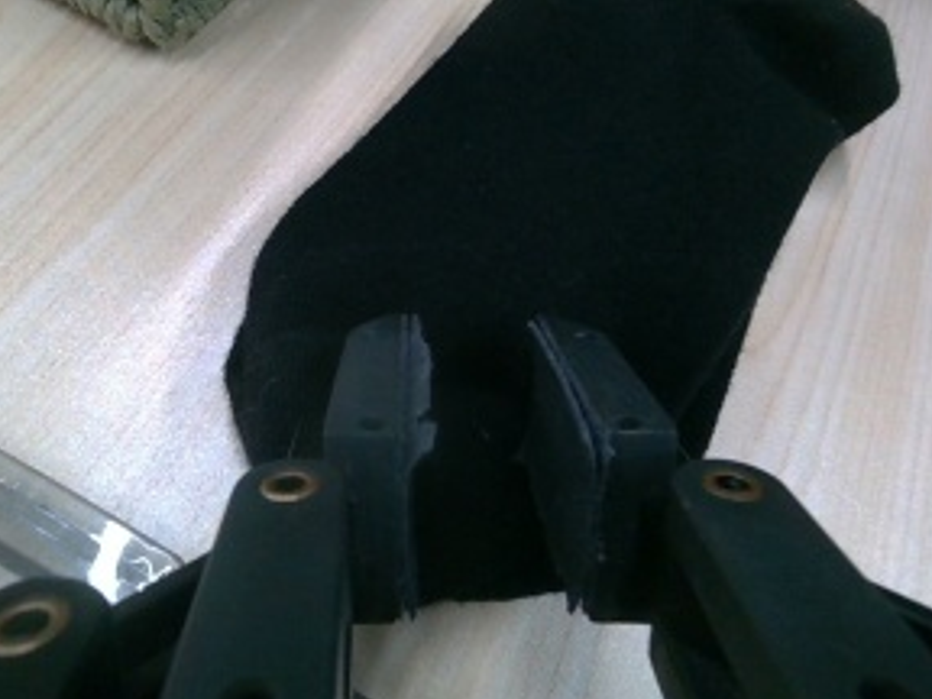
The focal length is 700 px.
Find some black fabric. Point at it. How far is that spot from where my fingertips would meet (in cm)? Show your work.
Where the fingertips would meet: at (469, 370), depth ≈ 11.2 cm
Black fabric: at (574, 186), depth ≈ 12.1 cm
Forward = object depth - fingertip depth = 12.1 - 11.2 = 0.9 cm
Right of the fingertips ≈ 1.9 cm
Down from the fingertips ≈ -3.1 cm
Distance = √(forward² + right² + down²) = √(0.9² + 1.9² + (-3.1)²) = 3.7 cm
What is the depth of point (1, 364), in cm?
10.8
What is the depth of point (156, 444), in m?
0.107
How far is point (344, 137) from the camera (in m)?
0.142
